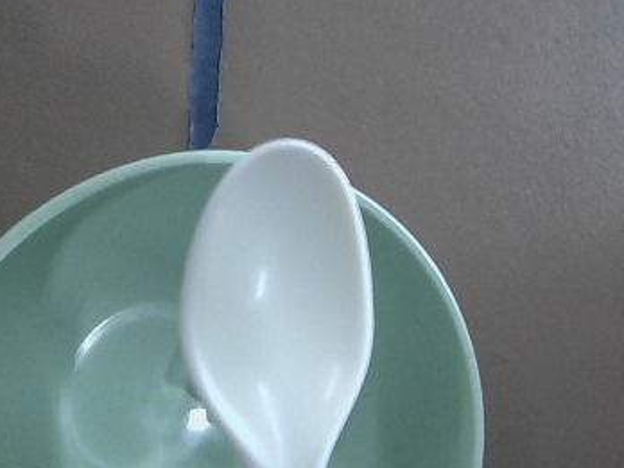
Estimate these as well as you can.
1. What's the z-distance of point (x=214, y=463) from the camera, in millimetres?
224
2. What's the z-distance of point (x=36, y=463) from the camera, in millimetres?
196
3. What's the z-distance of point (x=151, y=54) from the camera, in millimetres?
225
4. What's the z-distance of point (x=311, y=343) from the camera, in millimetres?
160
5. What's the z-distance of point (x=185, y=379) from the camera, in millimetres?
217
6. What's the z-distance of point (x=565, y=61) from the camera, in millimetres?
286
